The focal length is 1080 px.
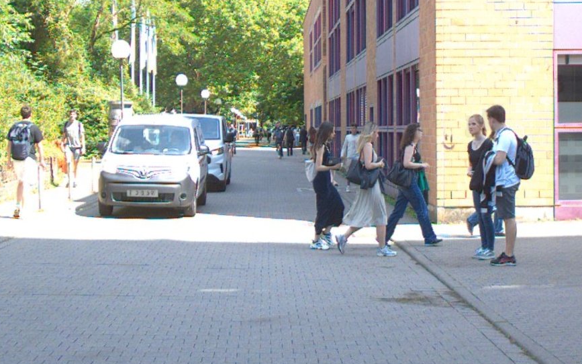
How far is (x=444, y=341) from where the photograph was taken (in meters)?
8.18

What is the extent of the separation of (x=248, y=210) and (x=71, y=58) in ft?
101

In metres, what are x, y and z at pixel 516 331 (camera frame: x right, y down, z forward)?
(1.78, 1.12, 8.56)

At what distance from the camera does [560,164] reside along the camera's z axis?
18231 mm

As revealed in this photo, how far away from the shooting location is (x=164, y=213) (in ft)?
65.6

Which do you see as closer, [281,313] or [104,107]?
[281,313]

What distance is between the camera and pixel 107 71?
54.4m

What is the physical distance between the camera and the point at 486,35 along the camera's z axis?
18076mm

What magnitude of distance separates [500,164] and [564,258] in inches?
56.0

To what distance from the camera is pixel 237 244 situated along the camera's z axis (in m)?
15.0

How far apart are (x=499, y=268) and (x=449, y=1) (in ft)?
22.6

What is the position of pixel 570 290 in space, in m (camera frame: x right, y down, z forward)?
(2.73, 1.01, 10.57)

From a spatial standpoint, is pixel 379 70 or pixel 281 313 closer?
pixel 281 313

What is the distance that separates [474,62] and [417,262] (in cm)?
583

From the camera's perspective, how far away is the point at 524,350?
7880 millimetres

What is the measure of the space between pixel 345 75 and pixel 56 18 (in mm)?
15600

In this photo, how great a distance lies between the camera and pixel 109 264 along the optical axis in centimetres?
1270

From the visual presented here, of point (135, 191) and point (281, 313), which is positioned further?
point (135, 191)

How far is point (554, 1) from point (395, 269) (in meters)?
7.53

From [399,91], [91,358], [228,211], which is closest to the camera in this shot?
[91,358]

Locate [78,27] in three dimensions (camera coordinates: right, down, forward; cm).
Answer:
(-1153, -797, 5876)

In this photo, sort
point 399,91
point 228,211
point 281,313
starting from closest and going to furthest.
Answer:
point 281,313, point 228,211, point 399,91

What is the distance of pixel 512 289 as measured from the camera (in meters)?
10.7
